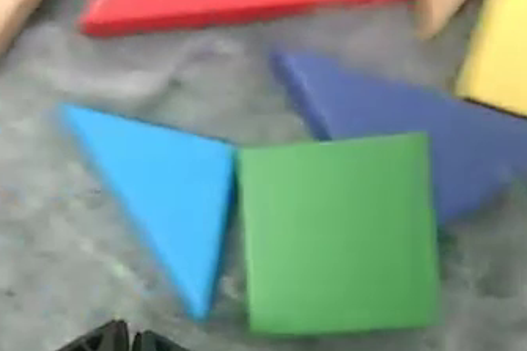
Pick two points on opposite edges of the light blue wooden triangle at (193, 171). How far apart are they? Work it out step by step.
Real span ~ 2.4 cm
Opposite edges: (128, 215), (233, 145)
Apparent span = sqrt((233 - 128)**2 + (215 - 145)**2) = 126 px
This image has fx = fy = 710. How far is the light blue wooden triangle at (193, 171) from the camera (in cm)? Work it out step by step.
Depth = focal length * real span / apparent span = 710 * 2.4 / 126 = 13.5 cm
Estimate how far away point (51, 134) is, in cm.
13.9
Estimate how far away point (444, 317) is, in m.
0.142
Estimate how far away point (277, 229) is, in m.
0.132
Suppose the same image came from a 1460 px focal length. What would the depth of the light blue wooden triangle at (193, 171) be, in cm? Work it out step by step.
Depth = focal length * real span / apparent span = 1460 * 2.4 / 126 = 27.8 cm
